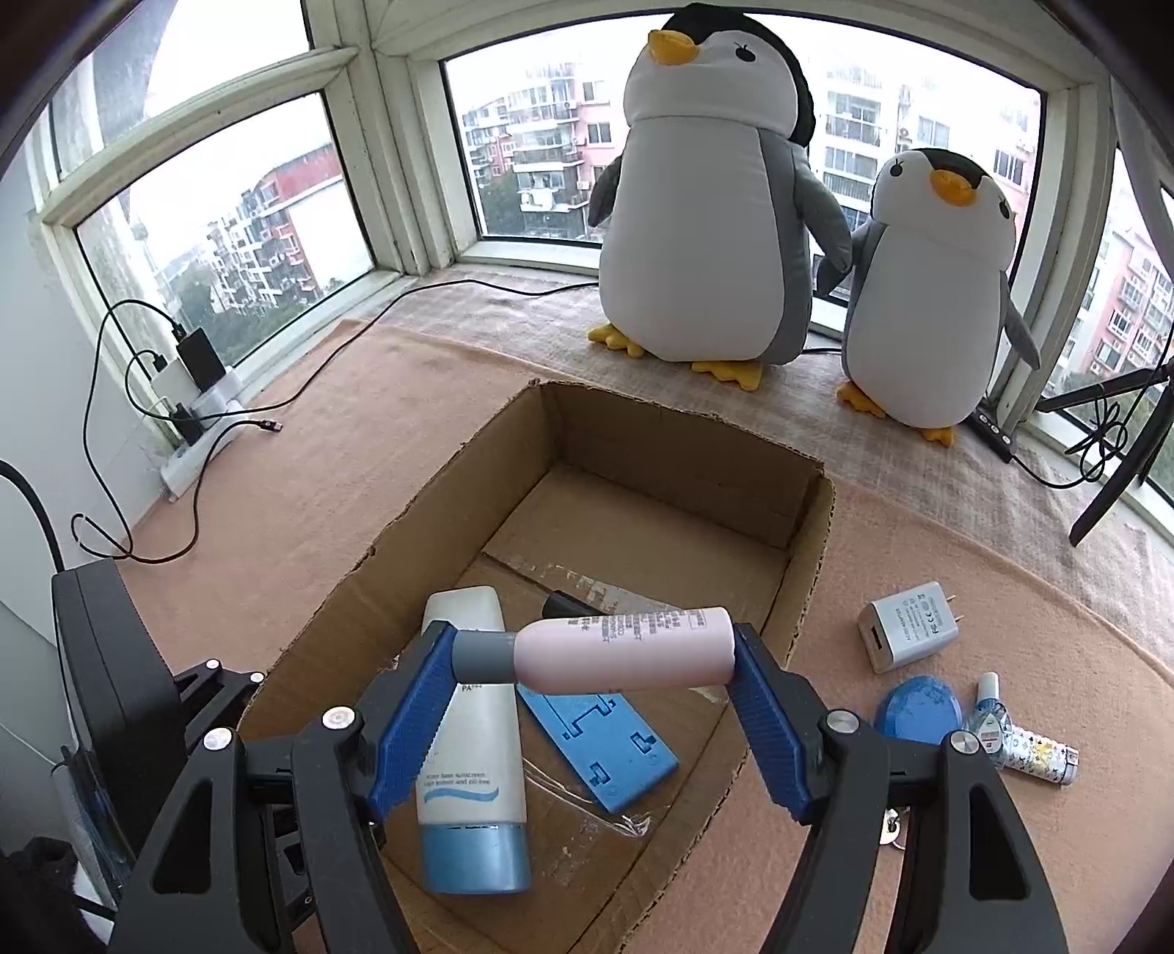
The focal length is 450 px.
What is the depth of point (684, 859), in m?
0.10
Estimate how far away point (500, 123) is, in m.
0.39
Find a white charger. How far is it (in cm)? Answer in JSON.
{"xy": [910, 624], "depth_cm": 17.4}
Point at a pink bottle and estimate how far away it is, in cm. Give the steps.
Pixel: (624, 650)
Edge pixels: (591, 617), (596, 692)
Apparent size = √((596 - 591)² + (692 - 617)²) = 75 px
Physical size ≈ 1.9 cm
Distance from the camera = focal length × physical size / apparent size = 450 × 1.9 / 75 = 11.4 cm
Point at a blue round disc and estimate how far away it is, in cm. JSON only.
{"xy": [918, 709], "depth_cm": 15.6}
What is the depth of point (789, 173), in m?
0.22
